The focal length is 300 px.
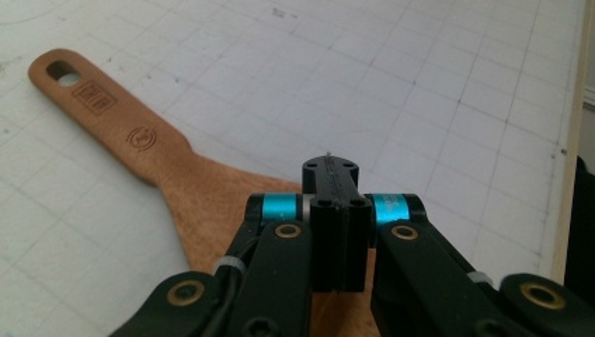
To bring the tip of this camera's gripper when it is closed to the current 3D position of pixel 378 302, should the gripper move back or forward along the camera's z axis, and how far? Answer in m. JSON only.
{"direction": "back", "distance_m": 0.042}

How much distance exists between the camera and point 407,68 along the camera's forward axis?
16.0 cm

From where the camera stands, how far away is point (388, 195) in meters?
0.082

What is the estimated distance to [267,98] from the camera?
14.6 centimetres

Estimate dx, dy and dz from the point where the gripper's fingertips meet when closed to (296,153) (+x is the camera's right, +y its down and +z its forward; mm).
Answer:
(-10, -13, 19)

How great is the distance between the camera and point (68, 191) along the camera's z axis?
119 mm

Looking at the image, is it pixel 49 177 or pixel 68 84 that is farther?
pixel 68 84

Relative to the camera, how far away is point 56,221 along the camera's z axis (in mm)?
113

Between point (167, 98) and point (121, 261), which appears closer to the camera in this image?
point (121, 261)

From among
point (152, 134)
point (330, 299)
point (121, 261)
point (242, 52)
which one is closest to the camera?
point (330, 299)

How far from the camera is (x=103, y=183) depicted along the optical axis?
121 mm

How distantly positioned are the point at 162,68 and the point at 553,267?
190mm

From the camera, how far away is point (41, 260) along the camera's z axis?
106mm

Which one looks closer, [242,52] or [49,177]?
[49,177]

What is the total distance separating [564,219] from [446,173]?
0.048 metres

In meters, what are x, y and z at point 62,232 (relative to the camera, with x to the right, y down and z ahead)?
(-0.086, 0.024, 0.111)

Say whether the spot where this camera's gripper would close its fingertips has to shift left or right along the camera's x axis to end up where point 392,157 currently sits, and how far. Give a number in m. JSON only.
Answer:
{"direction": "right", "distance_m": 0.031}

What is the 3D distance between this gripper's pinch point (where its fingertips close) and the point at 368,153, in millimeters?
32

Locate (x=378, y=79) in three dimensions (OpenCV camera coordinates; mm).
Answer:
(42, -45, 155)

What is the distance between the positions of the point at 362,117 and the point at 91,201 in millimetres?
119

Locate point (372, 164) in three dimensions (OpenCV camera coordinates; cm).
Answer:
(3.3, -0.1, 13.0)

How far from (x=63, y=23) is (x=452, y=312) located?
220 millimetres

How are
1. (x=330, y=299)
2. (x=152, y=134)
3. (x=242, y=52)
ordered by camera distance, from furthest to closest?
(x=242, y=52) > (x=152, y=134) > (x=330, y=299)

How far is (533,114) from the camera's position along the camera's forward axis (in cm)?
14.8

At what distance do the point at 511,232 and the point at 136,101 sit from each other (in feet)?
0.548

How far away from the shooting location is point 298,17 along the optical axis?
0.177 metres

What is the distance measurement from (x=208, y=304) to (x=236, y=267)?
0.013 metres
